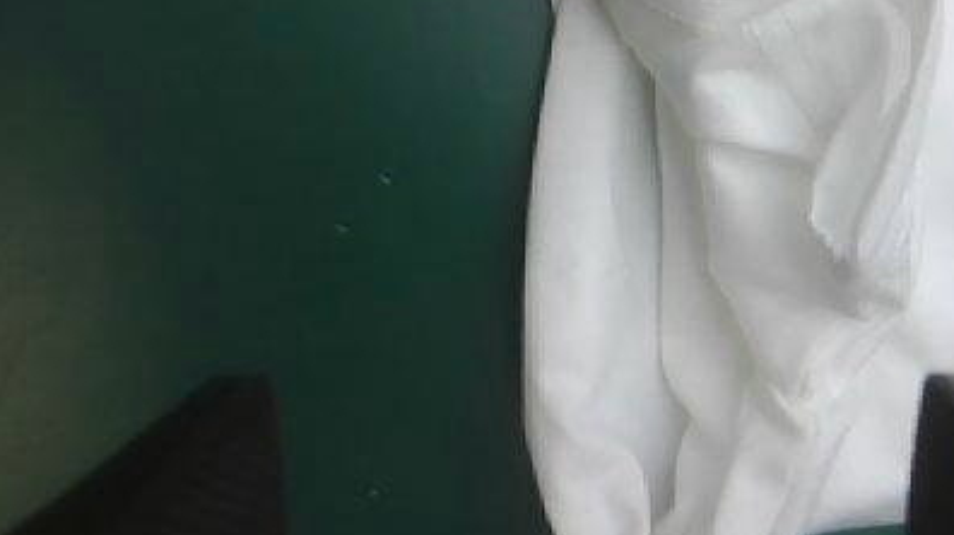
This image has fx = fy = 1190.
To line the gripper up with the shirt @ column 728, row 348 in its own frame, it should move 1.0 inches to the right and 2.0 inches down.
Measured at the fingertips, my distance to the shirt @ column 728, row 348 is 4.8 inches.
